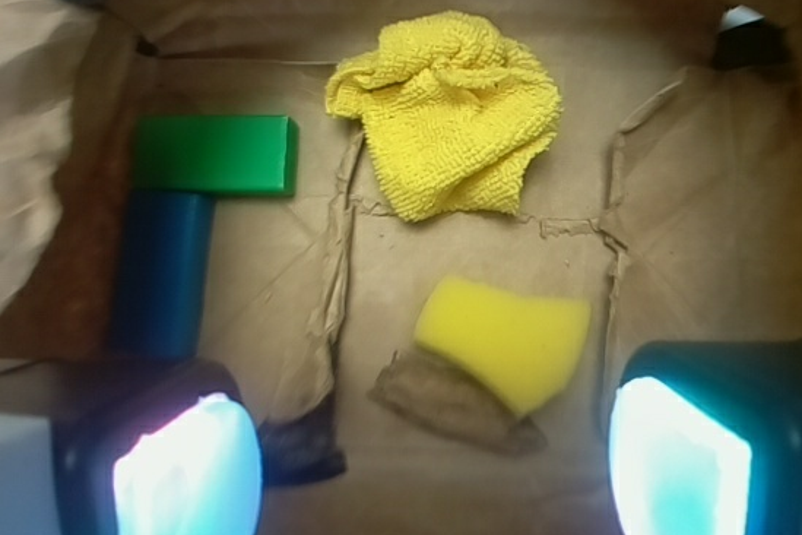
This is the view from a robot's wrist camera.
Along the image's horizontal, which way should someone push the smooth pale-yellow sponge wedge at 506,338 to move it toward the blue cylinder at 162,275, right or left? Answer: left
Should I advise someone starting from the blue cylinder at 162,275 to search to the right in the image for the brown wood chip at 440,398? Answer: yes
